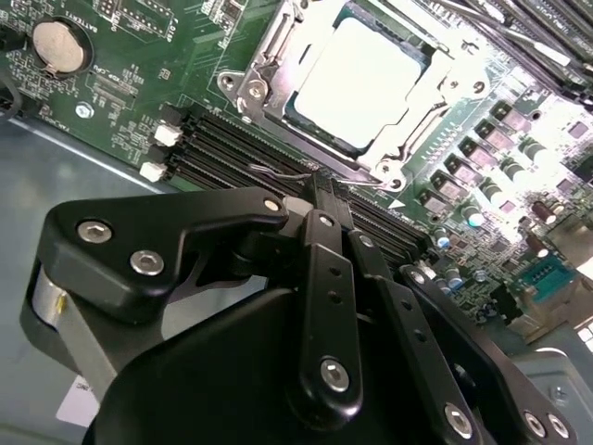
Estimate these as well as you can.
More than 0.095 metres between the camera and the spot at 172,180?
yes
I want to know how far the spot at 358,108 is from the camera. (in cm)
~15.8 centimetres
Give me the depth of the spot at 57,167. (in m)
~0.163 metres
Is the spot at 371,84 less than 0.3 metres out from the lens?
yes
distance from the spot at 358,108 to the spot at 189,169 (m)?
~0.085 metres
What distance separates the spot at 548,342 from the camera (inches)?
~7.8 inches
